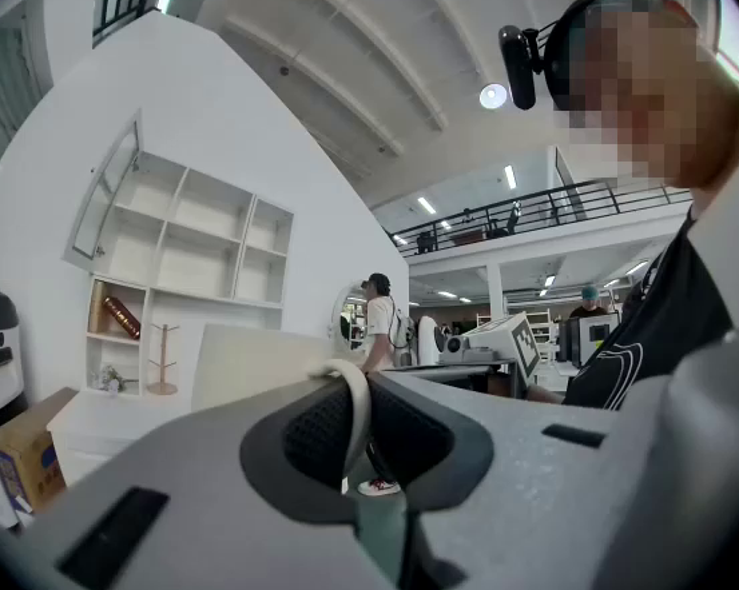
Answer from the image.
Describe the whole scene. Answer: A wide-angle view shows a large indoor space with white walls, a high ceiling and an upper level behind a black railing. Mostly empty white shelves stand on the left, and a person wearing a dark cap is standing further back. Another person in dark clothing is close to the camera on the right, with grey and black equipment in the foreground.
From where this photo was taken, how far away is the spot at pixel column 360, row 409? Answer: 10.0cm
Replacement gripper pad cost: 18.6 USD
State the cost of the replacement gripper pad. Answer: 18.6 USD
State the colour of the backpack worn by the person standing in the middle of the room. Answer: The backpack is a light colour, white or pale grey.
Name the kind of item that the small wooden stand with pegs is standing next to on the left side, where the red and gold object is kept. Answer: The wooden stand is next to a white shelf unit.
